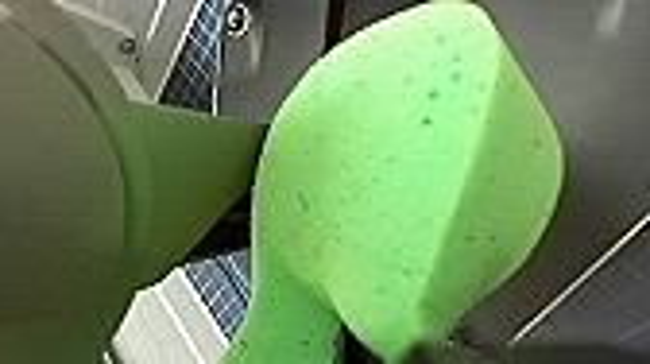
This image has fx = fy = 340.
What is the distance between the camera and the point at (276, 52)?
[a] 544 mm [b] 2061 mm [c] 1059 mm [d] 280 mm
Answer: [a]
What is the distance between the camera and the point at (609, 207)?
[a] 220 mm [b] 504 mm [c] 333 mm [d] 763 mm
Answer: [c]
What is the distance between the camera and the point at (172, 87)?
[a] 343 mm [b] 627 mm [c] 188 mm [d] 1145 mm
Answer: [d]
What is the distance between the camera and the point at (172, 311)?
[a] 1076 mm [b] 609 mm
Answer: [a]
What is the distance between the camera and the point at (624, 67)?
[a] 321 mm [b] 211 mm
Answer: [a]
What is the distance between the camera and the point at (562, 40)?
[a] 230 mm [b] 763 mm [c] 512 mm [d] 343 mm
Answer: [d]
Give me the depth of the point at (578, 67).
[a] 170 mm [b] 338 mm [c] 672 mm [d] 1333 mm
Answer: [b]
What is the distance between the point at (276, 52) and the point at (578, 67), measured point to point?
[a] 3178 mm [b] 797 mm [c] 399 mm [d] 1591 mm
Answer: [c]
